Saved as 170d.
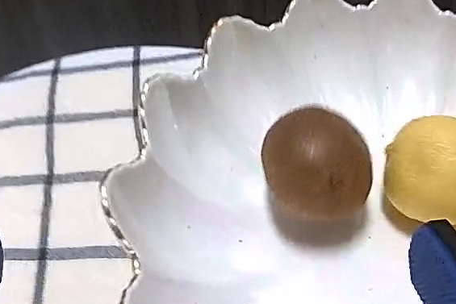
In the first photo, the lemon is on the right.
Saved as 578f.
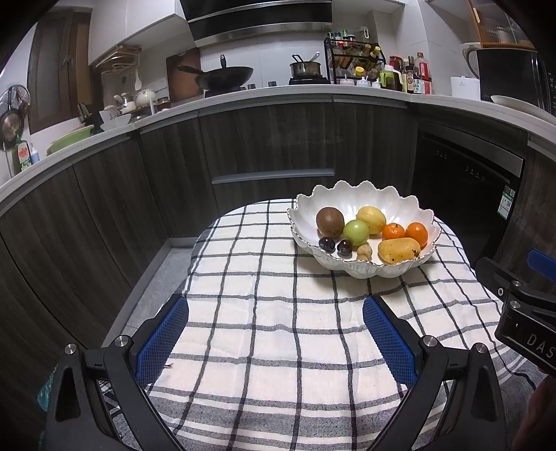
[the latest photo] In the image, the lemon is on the right.
